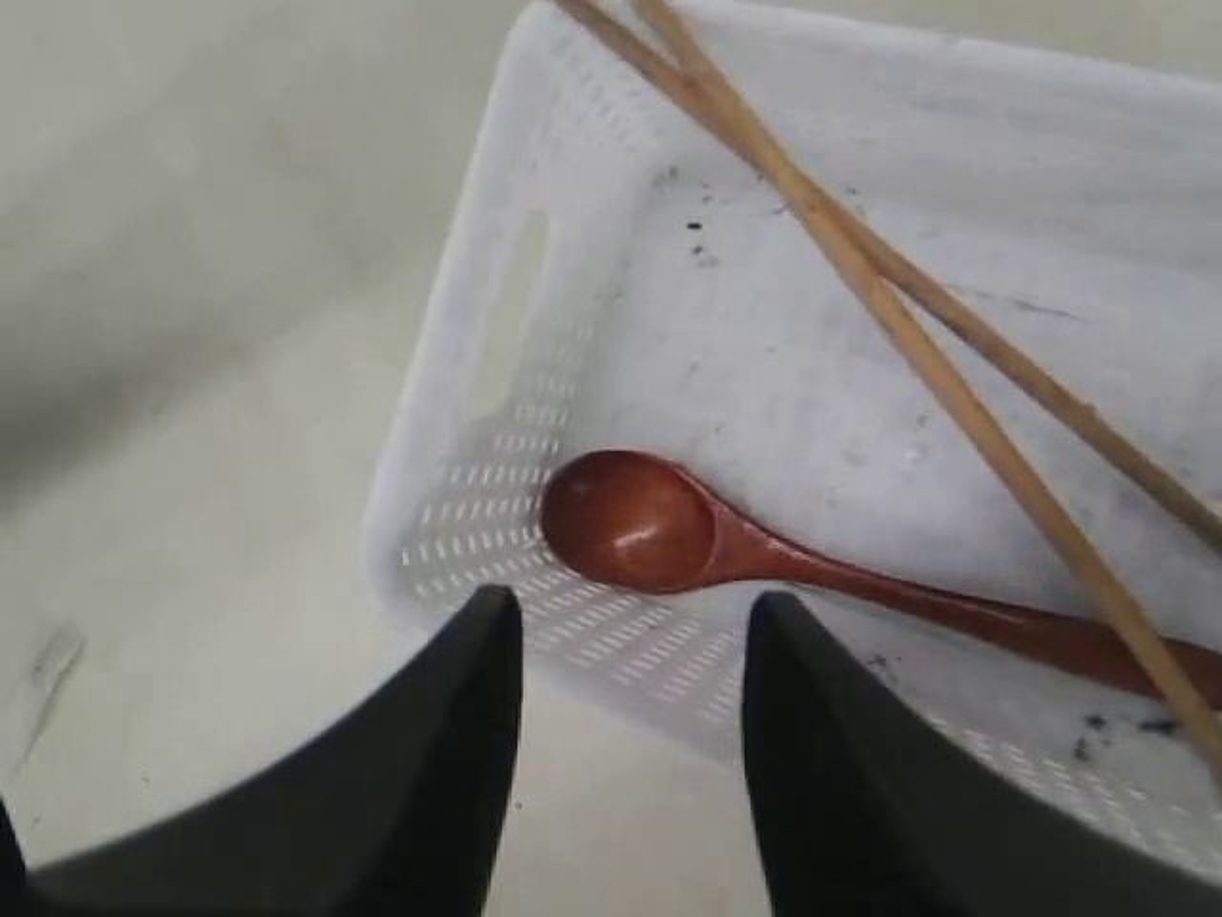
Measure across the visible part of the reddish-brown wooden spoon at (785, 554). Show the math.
Actual size ≈ 15.4 cm
Edge pixels: (540, 500), (1107, 626)
Size in the image = √((1107 − 540)² + (626 − 500)²) = 581 px
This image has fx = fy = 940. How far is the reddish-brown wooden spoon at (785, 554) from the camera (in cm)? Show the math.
Depth = focal length × actual size ÷ size in the image = 940 × 15.4 ÷ 581 = 24.9 cm
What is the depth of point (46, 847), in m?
0.33
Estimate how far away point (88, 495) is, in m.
0.34
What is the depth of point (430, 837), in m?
0.07
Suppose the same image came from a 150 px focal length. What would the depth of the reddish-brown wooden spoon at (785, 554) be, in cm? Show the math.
Depth = focal length × actual size ÷ size in the image = 150 × 15.4 ÷ 581 = 4.0 cm
